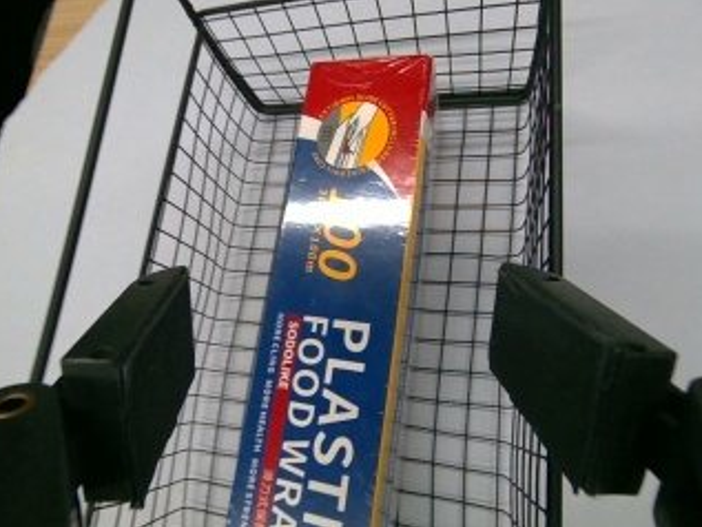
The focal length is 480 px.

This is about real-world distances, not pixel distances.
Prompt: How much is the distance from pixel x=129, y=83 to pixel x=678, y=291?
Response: Roughly 13.1 inches.

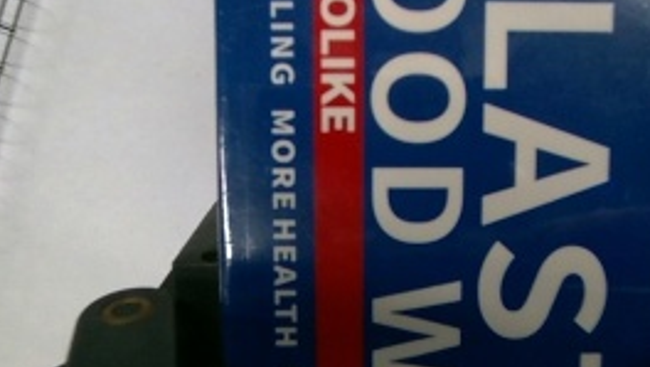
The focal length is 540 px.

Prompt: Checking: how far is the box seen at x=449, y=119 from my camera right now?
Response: Roughly 2.0 inches.

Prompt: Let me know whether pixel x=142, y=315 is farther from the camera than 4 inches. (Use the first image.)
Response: No.

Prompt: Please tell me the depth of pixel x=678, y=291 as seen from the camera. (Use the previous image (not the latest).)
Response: Roughly 8.2 inches.

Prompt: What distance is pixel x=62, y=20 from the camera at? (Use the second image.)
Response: Roughly 7.4 inches.

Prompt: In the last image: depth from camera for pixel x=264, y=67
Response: Roughly 2.1 inches.

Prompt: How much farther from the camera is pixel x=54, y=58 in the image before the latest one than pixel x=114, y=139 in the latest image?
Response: 7.1 inches.

